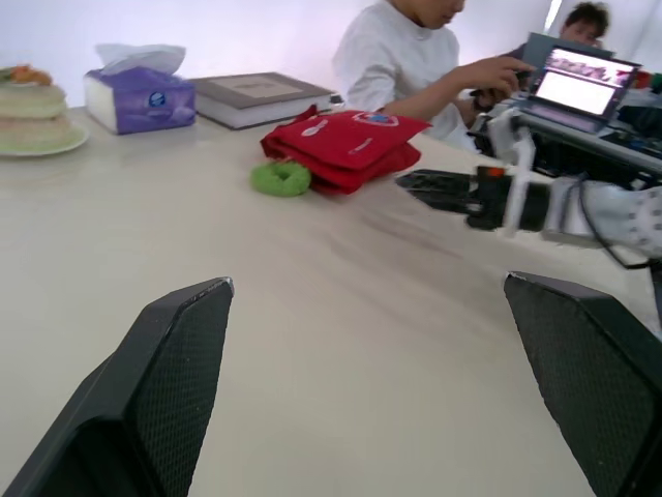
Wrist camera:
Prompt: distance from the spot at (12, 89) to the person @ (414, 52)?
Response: 35.8 inches

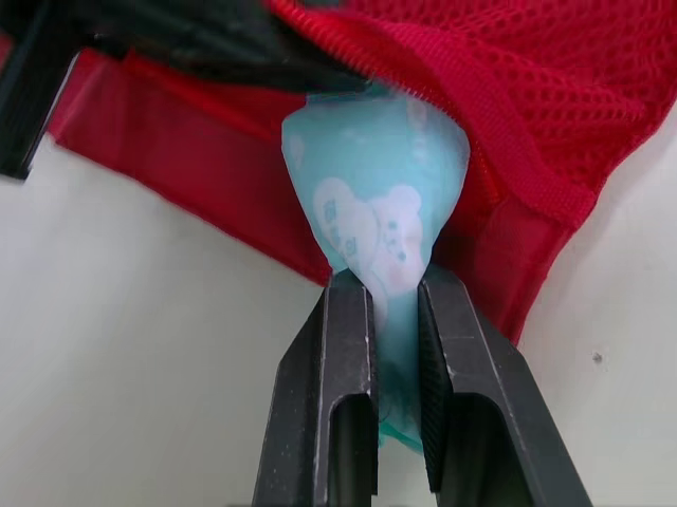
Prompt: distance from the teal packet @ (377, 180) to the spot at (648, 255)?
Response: 3.1 inches

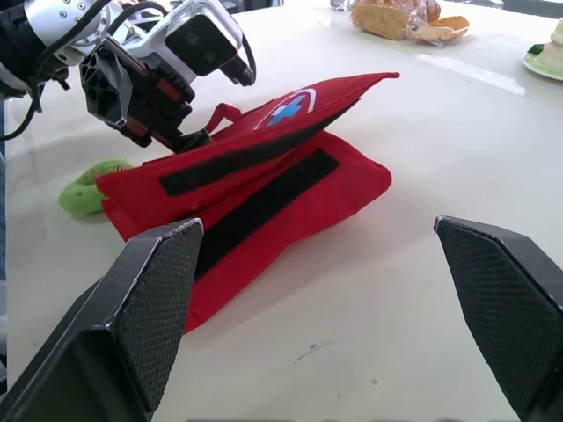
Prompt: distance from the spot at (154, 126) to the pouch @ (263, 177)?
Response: 3.6 inches

